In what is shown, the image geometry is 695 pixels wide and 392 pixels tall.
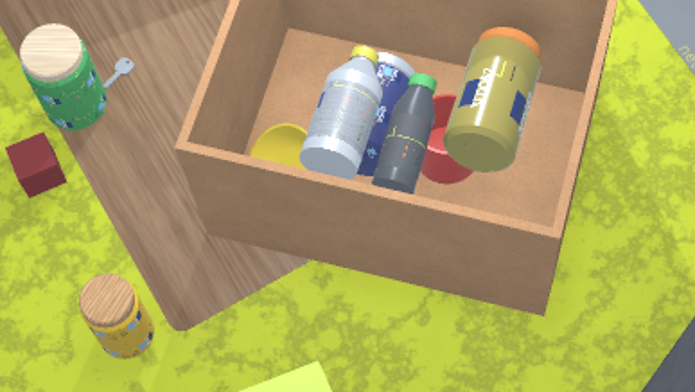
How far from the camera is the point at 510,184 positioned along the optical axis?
1.601 metres

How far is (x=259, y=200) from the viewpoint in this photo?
1463 millimetres

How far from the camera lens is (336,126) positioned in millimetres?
1413

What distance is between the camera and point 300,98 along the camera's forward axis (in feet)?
5.467

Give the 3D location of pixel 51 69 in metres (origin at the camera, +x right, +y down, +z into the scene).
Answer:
(-0.334, -0.143, 1.554)

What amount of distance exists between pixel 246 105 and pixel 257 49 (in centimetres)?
6.6

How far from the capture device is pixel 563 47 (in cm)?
157.1

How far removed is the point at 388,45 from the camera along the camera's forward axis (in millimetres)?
1679

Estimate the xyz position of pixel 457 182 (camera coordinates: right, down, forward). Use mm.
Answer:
(128, -16, 1606)

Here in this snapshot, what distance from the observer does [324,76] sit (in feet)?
5.503

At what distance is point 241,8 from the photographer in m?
1.486

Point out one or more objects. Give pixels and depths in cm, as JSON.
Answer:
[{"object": "cube", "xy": [36, 164], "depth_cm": 159.9}, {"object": "jar", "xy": [63, 76], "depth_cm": 156.0}]
